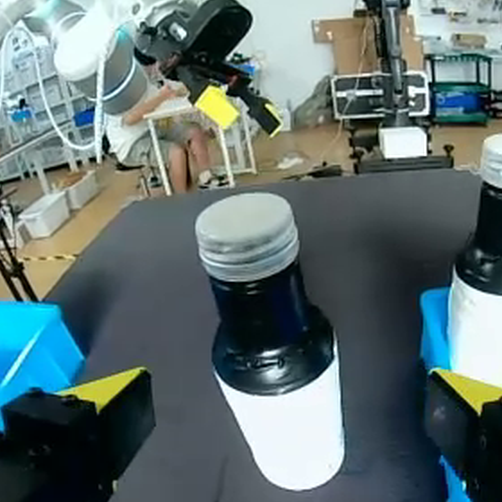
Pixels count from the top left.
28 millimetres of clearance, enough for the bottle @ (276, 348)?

no

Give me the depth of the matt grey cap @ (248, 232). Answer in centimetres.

13.5 centimetres or so.

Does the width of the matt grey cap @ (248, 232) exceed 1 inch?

yes

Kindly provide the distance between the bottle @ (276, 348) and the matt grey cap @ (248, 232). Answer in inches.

~2.2 inches

